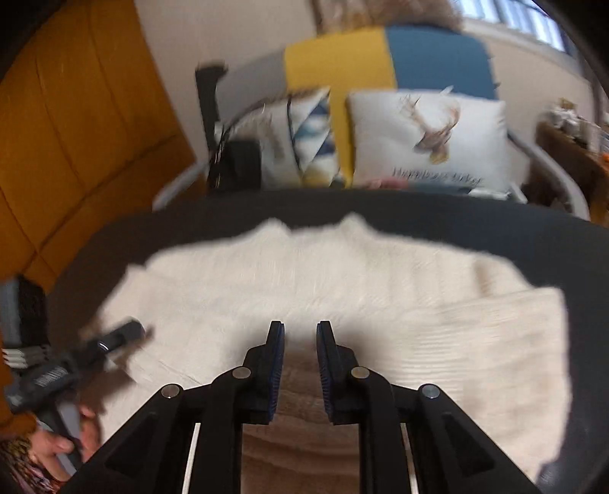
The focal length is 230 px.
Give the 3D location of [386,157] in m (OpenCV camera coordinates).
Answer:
(0.268, -0.340, 0.638)

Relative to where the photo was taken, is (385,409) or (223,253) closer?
(385,409)

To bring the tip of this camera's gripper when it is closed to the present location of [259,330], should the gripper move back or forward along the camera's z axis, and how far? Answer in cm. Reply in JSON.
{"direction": "forward", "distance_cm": 5.9}

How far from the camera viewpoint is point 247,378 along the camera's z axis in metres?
0.078

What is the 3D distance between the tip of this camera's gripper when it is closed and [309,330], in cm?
5.4

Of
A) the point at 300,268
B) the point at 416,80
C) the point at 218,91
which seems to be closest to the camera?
the point at 300,268

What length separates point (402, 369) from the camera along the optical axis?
0.460 feet

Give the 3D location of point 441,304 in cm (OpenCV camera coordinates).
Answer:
(11.5, 3.0, 16.6)

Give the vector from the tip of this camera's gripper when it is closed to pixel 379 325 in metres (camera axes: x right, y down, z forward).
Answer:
(0.060, 0.008, 0.041)

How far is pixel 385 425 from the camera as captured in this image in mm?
55

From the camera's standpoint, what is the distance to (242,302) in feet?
0.703

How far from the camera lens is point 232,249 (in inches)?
10.76

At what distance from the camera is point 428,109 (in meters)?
0.512

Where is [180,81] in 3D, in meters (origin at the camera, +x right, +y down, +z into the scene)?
(-0.710, -1.108, 0.934)

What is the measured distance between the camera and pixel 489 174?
20.38 inches

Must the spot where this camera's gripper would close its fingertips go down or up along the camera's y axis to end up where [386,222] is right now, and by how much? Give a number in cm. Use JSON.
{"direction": "up", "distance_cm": 9.1}

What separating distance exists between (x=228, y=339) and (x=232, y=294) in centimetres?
5.1

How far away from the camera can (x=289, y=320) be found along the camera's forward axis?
7.56 inches

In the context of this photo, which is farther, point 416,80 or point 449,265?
point 416,80

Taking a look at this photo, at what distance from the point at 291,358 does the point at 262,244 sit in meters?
0.145

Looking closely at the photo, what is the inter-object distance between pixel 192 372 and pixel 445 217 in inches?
12.40

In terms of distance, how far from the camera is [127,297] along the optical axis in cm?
25.0

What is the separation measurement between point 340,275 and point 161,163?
55.47 inches

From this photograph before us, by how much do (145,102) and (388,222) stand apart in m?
1.473

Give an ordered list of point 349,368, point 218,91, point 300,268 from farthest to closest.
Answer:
point 218,91 → point 300,268 → point 349,368

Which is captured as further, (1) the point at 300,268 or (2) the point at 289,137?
(2) the point at 289,137

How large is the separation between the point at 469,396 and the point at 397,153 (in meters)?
0.690
